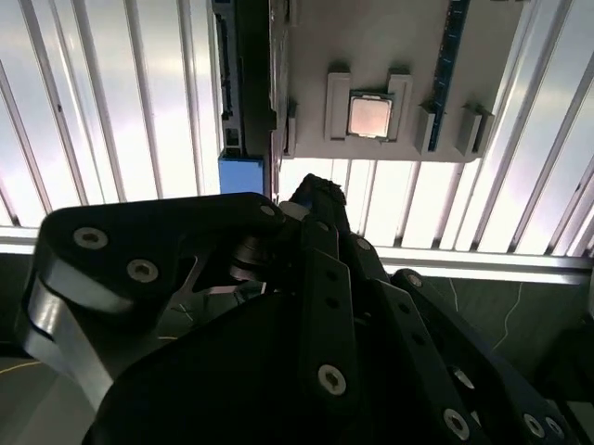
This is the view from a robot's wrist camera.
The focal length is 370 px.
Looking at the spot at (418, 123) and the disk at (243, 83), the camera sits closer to the disk at (243, 83).
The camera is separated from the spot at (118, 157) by 34.1cm.
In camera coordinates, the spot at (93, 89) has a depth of 30.8cm.
